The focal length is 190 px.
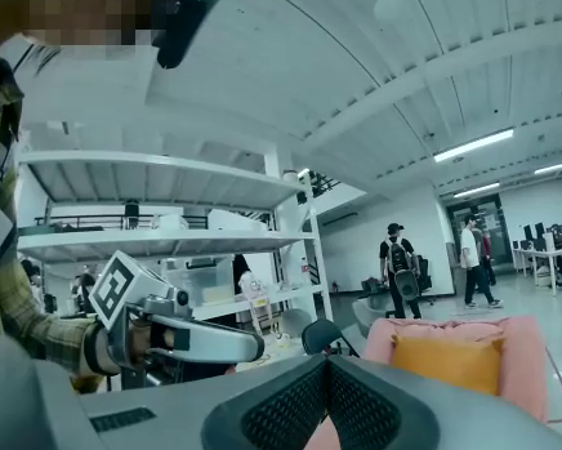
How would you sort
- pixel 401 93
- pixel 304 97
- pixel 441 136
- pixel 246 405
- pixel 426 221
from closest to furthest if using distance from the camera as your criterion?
1. pixel 246 405
2. pixel 401 93
3. pixel 304 97
4. pixel 441 136
5. pixel 426 221

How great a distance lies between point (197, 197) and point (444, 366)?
5.924 ft

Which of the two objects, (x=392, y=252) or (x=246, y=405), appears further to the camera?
(x=392, y=252)

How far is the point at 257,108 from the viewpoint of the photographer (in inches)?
81.79

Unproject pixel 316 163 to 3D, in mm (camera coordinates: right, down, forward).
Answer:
(506, -946, 2901)

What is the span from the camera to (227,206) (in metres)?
1.882

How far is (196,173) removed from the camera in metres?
1.255

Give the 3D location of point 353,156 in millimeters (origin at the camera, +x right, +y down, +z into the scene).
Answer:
(1156, -1171, 3042)

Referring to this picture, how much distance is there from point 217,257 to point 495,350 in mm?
1327

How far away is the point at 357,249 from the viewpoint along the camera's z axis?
480.8 centimetres

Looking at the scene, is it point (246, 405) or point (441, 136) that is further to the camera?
point (441, 136)

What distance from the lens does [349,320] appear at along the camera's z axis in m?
3.399

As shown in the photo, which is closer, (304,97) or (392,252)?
(304,97)

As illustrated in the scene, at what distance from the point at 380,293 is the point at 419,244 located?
1.520m

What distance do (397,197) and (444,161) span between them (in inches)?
57.48

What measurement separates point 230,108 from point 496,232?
658.4 cm

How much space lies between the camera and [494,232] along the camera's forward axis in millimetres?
3336

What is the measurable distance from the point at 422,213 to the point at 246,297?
4453mm

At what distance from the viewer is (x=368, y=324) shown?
1.364 m

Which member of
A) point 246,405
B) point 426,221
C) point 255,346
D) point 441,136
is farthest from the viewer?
point 426,221

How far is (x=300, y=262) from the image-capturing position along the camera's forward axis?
1.559 metres

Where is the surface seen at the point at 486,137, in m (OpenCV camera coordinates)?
(2.563, -1.327, 1.606)

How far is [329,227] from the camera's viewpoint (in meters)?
5.502
